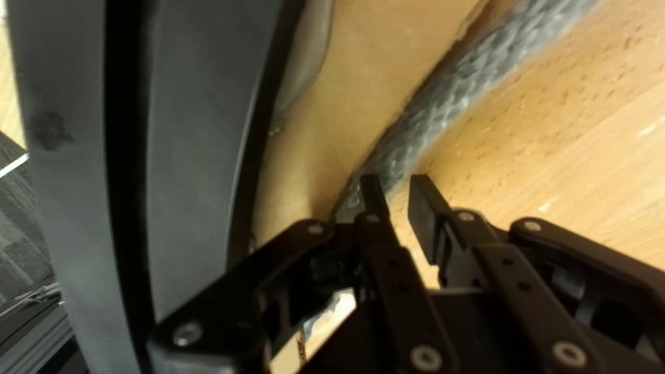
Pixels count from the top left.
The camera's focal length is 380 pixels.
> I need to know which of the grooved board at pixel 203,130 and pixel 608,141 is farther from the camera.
The farther one is pixel 608,141.
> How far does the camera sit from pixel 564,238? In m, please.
0.115 meters, roughly.
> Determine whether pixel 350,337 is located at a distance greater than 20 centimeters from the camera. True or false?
False
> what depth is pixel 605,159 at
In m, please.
0.161 meters from the camera.
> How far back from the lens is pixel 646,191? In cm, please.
Estimated at 16.2 centimeters.
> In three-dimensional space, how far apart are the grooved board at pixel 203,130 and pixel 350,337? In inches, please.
2.8 inches
